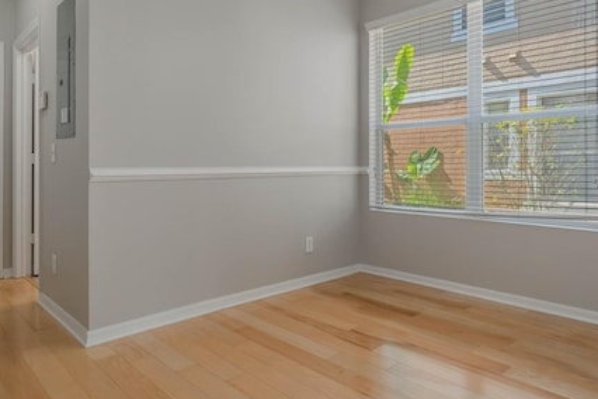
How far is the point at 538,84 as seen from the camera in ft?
9.14

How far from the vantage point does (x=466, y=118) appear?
3160 millimetres

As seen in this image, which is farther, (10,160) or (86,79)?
(10,160)

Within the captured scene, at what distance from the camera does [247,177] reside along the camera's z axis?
9.89 feet

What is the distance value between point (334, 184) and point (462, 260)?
1.15 m

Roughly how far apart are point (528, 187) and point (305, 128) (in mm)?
1638

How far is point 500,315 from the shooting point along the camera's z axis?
279 cm

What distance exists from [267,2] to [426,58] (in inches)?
52.2

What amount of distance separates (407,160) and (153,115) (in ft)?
6.86

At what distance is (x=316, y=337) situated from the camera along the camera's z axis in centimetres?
244

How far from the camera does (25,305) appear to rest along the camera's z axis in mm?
2952

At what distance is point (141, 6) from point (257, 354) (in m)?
2.02

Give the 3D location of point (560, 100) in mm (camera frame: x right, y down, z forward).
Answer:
(1656, -634, 2712)

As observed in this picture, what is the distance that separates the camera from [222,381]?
1958mm

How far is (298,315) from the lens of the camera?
280 centimetres

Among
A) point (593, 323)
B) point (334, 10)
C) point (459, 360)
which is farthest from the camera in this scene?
point (334, 10)

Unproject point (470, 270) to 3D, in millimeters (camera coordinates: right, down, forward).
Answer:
(1244, 501, 3202)

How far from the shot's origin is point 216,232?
286cm

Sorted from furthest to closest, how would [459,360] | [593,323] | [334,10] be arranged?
1. [334,10]
2. [593,323]
3. [459,360]

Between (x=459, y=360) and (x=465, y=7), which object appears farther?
(x=465, y=7)

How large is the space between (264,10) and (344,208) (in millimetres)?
1758

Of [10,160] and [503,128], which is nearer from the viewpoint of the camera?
[503,128]

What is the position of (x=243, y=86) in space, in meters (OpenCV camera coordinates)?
(-0.39, -0.80, 2.95)
